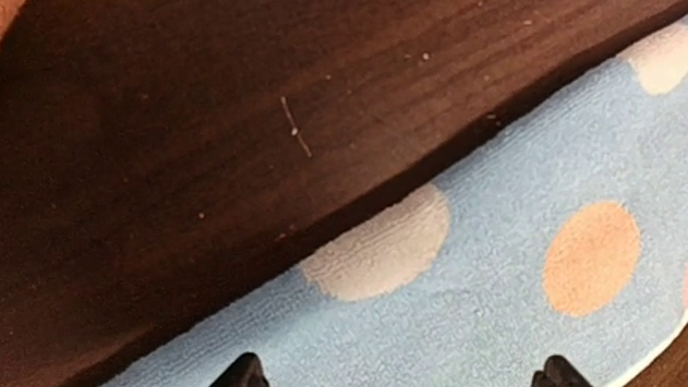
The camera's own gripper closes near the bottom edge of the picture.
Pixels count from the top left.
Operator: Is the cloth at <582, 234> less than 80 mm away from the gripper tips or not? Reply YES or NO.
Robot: NO
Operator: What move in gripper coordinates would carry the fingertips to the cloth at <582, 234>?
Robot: 65 mm right, 21 mm down and 76 mm forward
